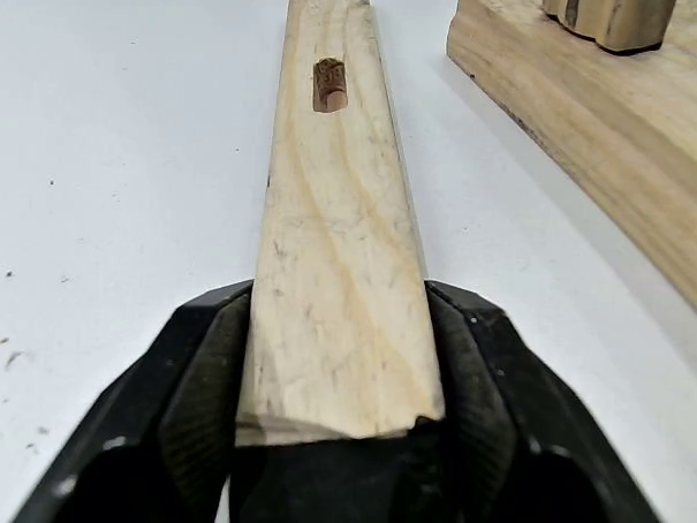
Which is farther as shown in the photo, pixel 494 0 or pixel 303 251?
pixel 494 0

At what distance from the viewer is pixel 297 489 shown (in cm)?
6.0

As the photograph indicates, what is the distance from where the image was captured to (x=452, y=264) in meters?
0.109

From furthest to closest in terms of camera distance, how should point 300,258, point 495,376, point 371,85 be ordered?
point 371,85 > point 300,258 > point 495,376

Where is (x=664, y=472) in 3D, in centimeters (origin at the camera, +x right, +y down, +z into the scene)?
(6.8, 4.6, 7.2)

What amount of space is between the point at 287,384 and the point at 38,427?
69 mm

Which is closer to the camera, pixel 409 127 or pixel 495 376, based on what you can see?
pixel 495 376

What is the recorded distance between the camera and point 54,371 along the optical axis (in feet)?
0.309

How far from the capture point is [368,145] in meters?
0.105

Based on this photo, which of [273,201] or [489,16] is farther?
[489,16]

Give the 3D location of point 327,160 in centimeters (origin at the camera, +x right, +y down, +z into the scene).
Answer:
(-0.6, -3.0, 10.4)

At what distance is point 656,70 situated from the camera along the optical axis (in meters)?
0.110

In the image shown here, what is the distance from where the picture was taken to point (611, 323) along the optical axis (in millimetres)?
92

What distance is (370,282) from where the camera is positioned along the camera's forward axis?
7.9 cm

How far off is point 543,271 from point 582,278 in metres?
0.011

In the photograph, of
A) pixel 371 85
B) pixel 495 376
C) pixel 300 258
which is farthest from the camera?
pixel 371 85

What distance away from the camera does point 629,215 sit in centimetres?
10.8

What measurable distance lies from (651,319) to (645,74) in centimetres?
7.7

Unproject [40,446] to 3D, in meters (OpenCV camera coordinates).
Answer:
(-0.074, 0.045, 0.083)

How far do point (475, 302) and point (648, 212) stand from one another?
7.0 centimetres

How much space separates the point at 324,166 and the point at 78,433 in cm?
8.1

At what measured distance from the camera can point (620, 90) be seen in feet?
0.348
